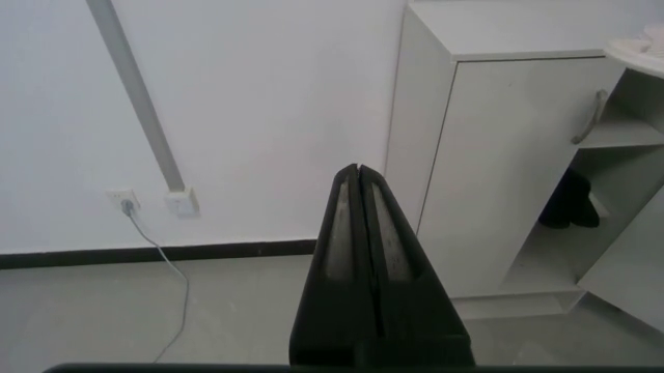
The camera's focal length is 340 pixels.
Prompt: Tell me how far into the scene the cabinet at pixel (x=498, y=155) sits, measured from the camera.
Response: Approx. 18.9 in

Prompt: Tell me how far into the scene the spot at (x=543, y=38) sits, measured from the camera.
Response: Approx. 15.9 in

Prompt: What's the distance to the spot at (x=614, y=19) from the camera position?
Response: Approx. 18.0 in

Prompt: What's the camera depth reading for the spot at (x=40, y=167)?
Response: Approx. 29.7 in

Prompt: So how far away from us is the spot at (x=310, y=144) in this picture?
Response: Approx. 29.3 in

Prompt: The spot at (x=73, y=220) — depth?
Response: Approx. 34.2 in

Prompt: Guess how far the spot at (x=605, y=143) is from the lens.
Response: Approx. 21.3 in

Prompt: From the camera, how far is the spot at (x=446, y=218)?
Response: Approx. 22.0 in

